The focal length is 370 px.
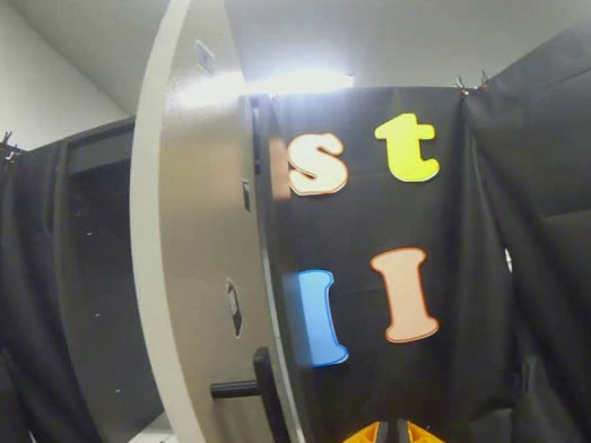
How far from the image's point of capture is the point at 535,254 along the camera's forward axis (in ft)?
2.417

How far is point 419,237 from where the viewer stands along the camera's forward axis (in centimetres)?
97.3

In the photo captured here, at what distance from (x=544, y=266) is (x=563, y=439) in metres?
0.534

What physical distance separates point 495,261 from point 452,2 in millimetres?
1225

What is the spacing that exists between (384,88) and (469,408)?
3.885 feet

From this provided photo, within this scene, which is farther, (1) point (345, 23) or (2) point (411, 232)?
(1) point (345, 23)

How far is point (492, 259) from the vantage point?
34.71 inches

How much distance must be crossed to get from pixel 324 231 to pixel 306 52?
1120mm

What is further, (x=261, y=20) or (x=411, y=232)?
(x=261, y=20)

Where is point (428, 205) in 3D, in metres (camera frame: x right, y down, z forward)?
(0.379, -0.060, 0.999)

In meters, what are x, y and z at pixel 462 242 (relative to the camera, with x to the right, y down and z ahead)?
(0.472, 0.060, 0.955)

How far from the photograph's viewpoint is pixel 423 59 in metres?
1.376

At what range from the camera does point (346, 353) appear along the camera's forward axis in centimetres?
87.7

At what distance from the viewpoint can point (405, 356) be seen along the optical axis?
896mm

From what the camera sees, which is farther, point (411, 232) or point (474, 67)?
point (474, 67)

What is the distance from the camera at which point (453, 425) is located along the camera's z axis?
0.857 m

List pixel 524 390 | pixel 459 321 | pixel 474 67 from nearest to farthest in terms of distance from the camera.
pixel 524 390 → pixel 459 321 → pixel 474 67

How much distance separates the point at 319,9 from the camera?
1356mm

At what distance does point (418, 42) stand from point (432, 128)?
26.69 inches

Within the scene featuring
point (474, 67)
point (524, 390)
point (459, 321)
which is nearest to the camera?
point (524, 390)

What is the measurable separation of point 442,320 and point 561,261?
40.1 cm

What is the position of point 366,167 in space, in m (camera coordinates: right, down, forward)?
(0.198, -0.177, 1.024)

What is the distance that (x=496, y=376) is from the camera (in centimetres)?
80.7
